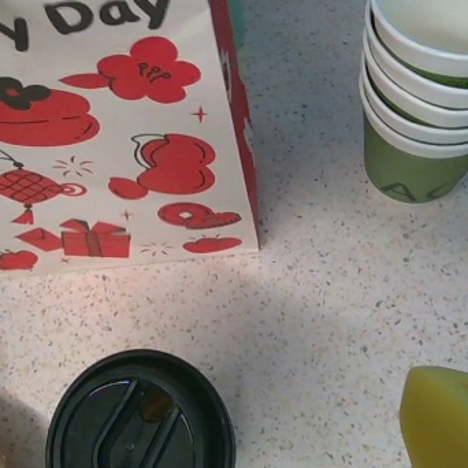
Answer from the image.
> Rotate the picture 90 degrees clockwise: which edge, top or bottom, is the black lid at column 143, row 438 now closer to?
Top
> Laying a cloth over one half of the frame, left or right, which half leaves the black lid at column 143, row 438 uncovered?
Right
